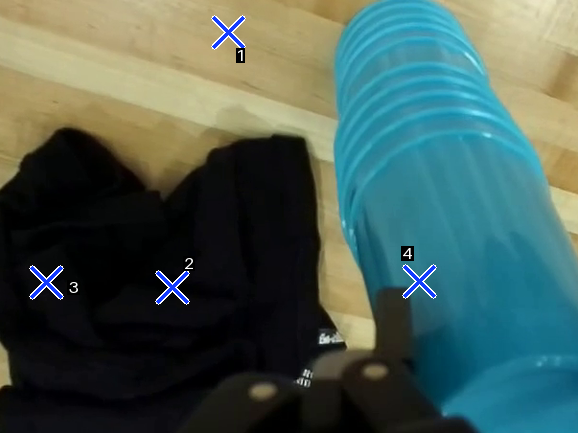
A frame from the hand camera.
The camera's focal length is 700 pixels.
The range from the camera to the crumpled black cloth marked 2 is 37 centimetres.
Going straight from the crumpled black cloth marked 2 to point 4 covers 23 centimetres.
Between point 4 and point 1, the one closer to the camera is point 4.
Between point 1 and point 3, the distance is 15 centimetres.
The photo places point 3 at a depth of 36 centimetres.
